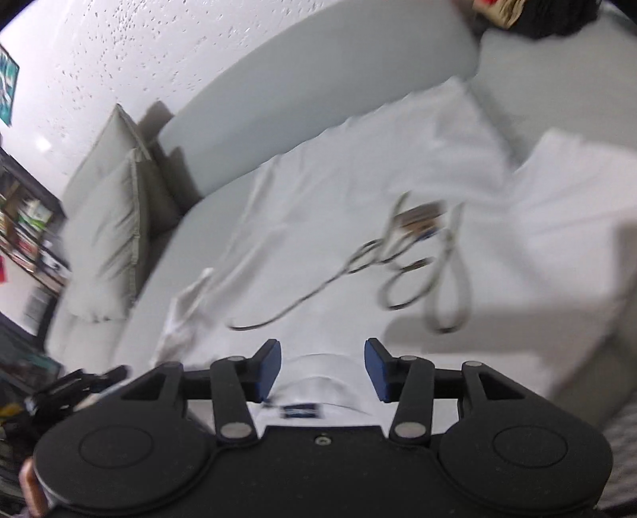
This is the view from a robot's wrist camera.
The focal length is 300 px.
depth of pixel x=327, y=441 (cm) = 5.6
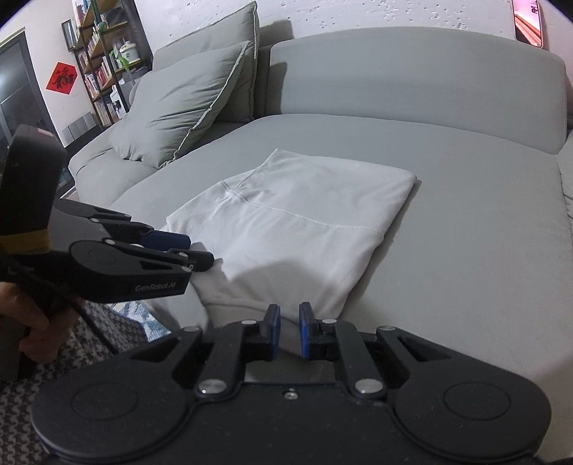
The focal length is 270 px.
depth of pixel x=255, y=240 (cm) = 25.5
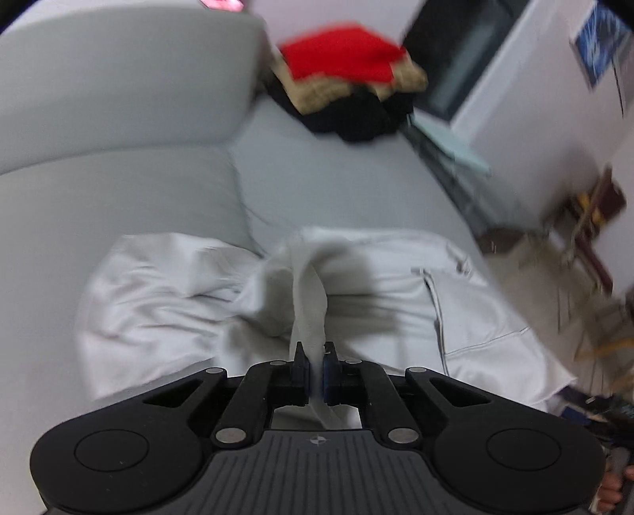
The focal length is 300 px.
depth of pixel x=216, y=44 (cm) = 34.2
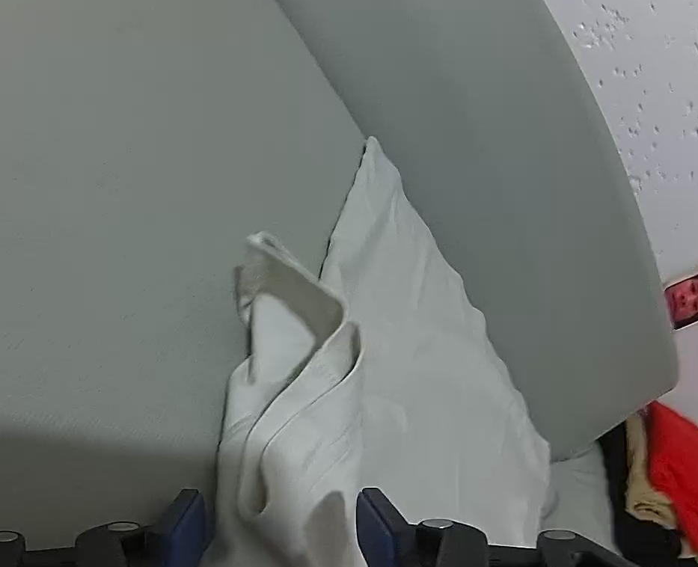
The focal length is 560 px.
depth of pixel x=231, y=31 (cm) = 36.6
